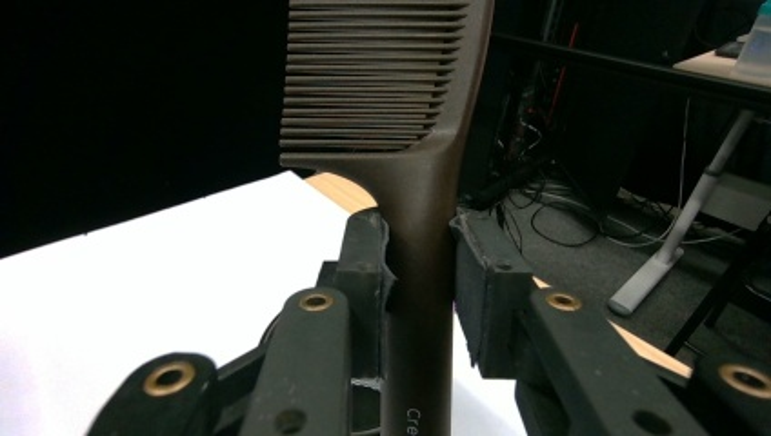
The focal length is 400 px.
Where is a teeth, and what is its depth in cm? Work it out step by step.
Pixel: (370, 49)
Opposite edges: (287, 72), (449, 75)
Size in pixels = √((449 − 287)² + (75 − 72)²) = 162 px
True size ≈ 3.8 cm
Depth = focal length × true size / size in pixels = 400 × 3.8 / 162 = 9.4 cm
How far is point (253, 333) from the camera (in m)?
0.320
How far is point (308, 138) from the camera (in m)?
0.095
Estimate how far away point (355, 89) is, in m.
0.094
